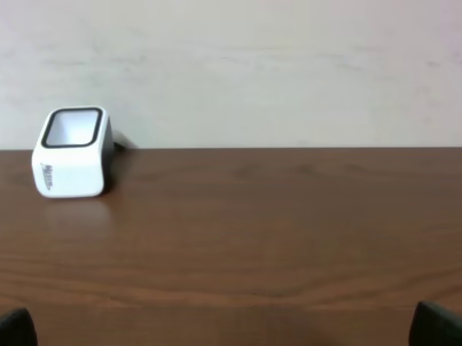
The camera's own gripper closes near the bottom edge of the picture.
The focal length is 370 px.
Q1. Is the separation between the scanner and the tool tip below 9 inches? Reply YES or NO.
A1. NO

